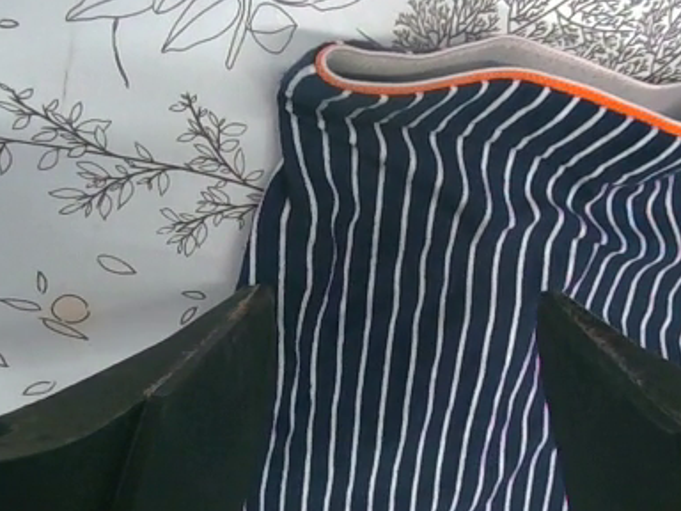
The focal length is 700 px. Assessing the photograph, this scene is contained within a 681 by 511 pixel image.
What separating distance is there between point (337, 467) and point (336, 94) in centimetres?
9.7

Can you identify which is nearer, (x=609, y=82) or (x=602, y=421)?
(x=602, y=421)

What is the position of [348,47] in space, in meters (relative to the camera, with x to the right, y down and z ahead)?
(0.002, -0.043, 0.143)

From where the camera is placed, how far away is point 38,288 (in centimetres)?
15.4

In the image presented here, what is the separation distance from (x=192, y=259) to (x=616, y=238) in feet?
0.335

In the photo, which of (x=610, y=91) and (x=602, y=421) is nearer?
(x=602, y=421)

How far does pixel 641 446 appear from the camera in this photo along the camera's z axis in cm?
8.0

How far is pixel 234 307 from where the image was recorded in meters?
0.132

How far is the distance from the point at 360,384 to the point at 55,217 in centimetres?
7.9

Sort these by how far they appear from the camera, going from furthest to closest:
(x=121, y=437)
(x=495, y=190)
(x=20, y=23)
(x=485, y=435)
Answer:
1. (x=485, y=435)
2. (x=495, y=190)
3. (x=20, y=23)
4. (x=121, y=437)

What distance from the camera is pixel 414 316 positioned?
16.8 cm

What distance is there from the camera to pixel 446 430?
18.6 cm

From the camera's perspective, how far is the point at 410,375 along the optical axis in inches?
6.91

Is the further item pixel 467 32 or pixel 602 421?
pixel 467 32

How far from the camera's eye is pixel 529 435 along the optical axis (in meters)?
0.194

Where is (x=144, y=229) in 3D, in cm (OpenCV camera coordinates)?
(-4.1, -0.6, 15.2)

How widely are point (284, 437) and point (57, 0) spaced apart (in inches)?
4.31

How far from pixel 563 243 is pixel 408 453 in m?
0.069

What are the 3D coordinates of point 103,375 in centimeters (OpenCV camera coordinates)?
(-3.2, 1.6, 10.0)

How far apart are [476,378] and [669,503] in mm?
109

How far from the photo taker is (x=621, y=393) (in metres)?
0.088

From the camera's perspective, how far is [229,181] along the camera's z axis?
0.497 ft

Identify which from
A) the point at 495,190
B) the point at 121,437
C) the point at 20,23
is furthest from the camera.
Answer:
the point at 495,190
